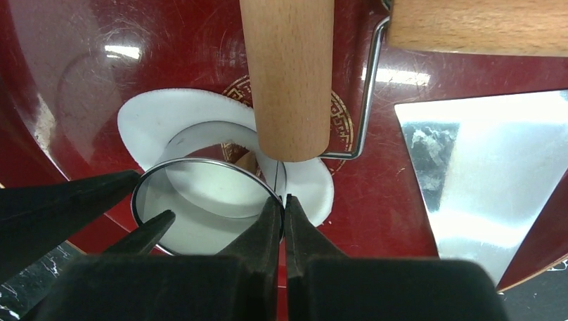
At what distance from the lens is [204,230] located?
16.9 cm

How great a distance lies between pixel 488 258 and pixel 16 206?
0.232m

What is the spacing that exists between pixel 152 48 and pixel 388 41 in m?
0.096

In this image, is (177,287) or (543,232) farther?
(543,232)

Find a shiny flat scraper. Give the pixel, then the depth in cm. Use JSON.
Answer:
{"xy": [481, 167], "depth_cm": 14.6}

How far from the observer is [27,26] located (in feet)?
0.432

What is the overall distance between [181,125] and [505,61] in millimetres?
143

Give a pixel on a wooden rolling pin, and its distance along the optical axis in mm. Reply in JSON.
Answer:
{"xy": [287, 69], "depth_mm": 98}

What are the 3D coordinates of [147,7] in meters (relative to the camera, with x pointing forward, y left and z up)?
(0.121, 0.054, 0.061)

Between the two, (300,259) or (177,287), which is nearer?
(177,287)

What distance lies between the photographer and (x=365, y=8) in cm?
11.1

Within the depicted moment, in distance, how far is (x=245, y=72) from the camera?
0.435 feet

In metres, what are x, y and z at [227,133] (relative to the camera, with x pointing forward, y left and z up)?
(0.145, 0.027, 0.013)

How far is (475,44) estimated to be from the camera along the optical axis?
0.288 ft

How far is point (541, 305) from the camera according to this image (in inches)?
8.65

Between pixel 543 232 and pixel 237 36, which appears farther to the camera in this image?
pixel 543 232

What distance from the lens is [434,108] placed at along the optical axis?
131 mm

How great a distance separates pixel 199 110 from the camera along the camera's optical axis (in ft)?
0.477

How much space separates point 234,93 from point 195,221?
0.075 m
